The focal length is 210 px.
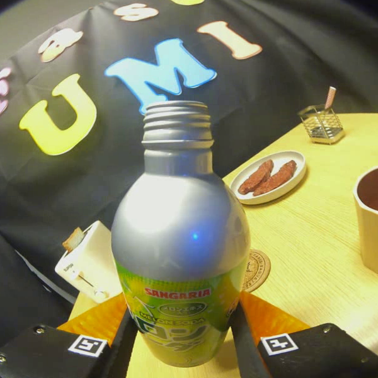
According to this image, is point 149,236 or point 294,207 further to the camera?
point 294,207

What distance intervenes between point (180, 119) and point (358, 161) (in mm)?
429

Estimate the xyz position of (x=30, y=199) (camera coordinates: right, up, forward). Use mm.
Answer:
(-599, -26, 616)

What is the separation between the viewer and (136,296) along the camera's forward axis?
0.261 feet

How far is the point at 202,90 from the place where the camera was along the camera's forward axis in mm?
662

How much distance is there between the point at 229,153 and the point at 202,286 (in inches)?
26.95

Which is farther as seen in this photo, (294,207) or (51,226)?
(51,226)

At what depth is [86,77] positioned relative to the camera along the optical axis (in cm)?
59.2

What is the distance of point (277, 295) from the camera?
199 millimetres

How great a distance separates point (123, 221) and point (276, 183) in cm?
41.1

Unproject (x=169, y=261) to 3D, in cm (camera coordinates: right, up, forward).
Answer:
(-0.7, -3.0, 6.9)

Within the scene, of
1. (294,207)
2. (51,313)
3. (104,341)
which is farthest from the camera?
(51,313)

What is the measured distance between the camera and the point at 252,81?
0.678 metres

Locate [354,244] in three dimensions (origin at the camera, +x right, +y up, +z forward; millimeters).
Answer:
(209, -73, 189)

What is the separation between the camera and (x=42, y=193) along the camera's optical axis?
624 mm

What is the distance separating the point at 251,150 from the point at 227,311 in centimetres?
71.4

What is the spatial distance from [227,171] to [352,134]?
0.453 metres

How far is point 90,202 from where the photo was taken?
661 mm

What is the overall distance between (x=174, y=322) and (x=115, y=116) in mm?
702

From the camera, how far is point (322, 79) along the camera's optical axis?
70.0 cm

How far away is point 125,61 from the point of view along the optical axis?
0.604m

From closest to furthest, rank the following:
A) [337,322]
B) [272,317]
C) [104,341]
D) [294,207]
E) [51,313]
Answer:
[104,341] < [272,317] < [337,322] < [294,207] < [51,313]

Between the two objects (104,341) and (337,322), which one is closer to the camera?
(104,341)
